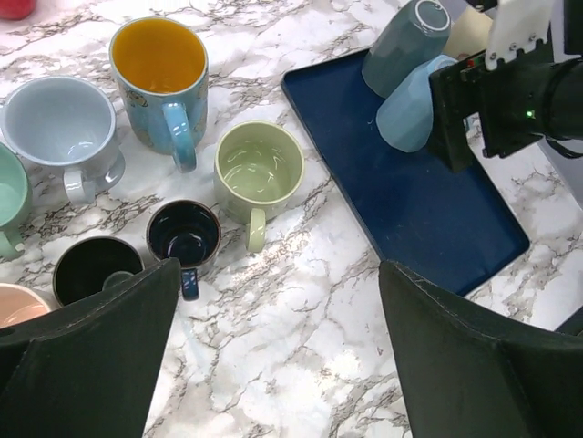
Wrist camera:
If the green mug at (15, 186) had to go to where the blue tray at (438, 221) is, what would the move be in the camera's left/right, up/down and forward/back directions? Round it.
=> Right: 47 centimetres, down: 3 centimetres, forward: 12 centimetres
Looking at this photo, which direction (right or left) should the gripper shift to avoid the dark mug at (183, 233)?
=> Right
